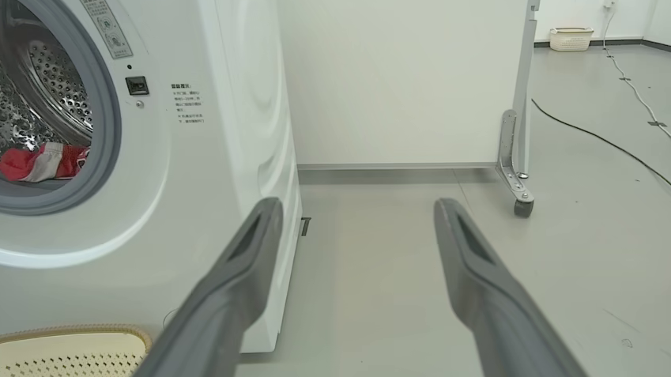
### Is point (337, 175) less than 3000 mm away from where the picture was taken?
yes

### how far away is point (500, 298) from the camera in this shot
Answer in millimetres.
approximately 77 mm

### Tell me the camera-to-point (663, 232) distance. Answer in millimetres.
approximately 877 mm

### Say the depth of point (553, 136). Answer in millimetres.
approximately 1387 mm

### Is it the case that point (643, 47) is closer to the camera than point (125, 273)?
no

